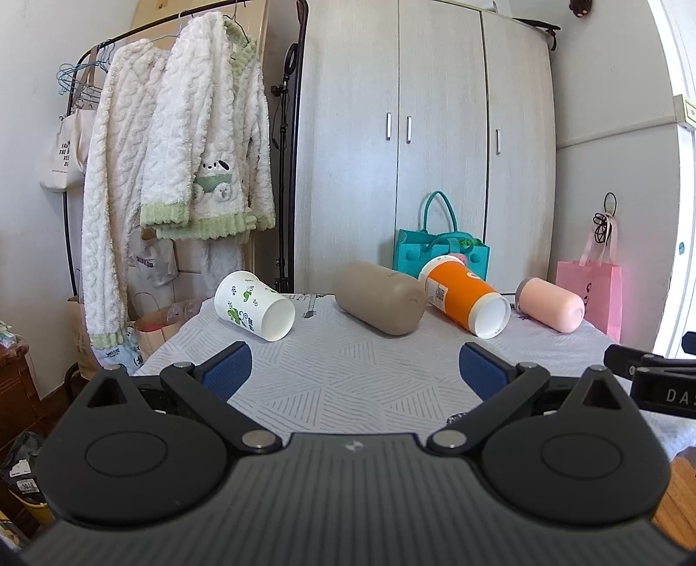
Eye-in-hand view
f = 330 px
Compared with the teal felt tote located at 414,248, does the pink bottle located at 557,307 need the focus ring turned more toward minimum focus?
1. no
2. yes
Answer: 2
For a time-of-flight sensor at the lens, would the teal felt tote located at 414,248 or the orange paper cup located at 455,289 return its echo earlier? Pick the teal felt tote located at 414,248 or the orange paper cup located at 455,289.
1. the orange paper cup
2. the teal felt tote
Answer: 1
If the camera were pointing due north, would the pink bottle located at 557,307 be west or east of the teal felt tote located at 414,248?
1. east
2. west
Answer: 1
Is it true that the pink bottle located at 557,307 is anywhere but the left half of the image?
1. no
2. yes
Answer: 2
